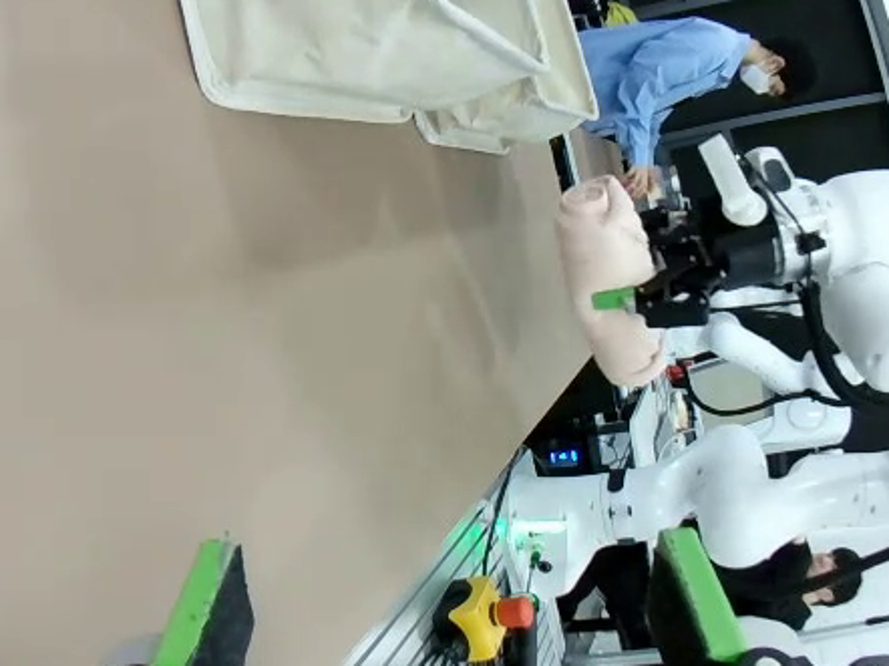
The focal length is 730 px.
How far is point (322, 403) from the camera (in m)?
0.428
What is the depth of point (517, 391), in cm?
77.3
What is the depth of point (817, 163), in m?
3.770
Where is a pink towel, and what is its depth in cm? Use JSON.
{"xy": [598, 228], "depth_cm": 61.1}
